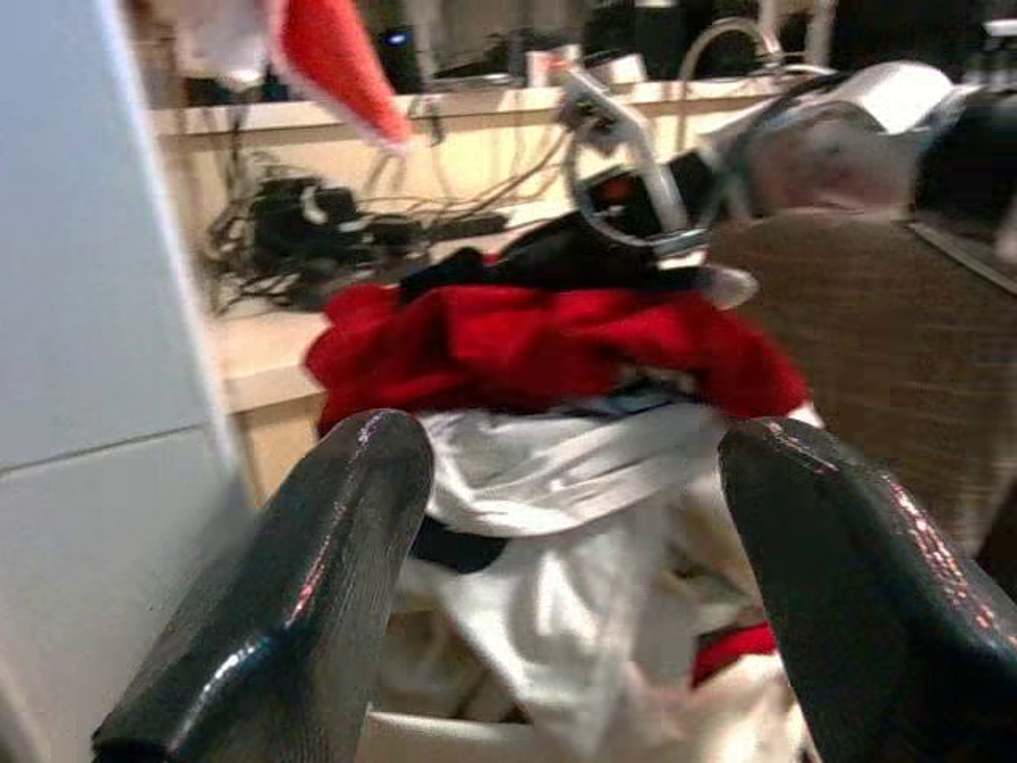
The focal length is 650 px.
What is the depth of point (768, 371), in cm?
33.4
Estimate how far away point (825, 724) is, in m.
0.074
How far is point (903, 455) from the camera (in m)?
0.538
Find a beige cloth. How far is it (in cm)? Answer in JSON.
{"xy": [901, 340], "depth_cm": 54.9}
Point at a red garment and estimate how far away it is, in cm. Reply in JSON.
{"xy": [514, 348], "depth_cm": 31.9}
